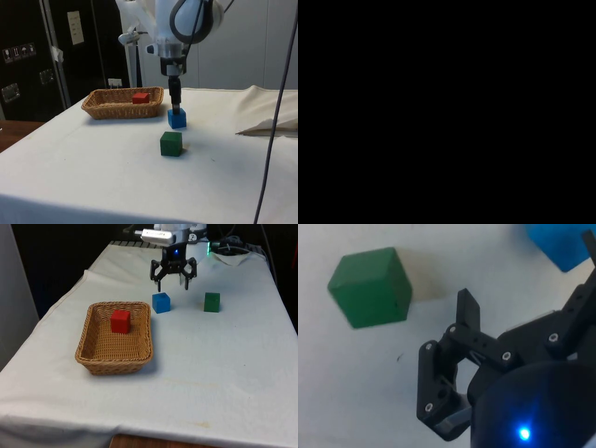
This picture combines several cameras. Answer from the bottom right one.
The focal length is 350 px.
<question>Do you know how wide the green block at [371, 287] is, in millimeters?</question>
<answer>roughly 69 millimeters</answer>
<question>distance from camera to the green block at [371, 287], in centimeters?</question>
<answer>roughly 28.4 centimeters</answer>
